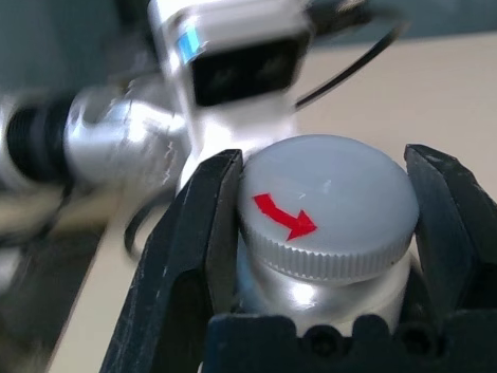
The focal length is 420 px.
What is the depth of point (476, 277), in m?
0.082
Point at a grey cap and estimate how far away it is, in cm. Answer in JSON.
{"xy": [329, 206], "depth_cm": 11.0}
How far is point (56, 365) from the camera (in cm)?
28.1
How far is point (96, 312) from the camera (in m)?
0.318
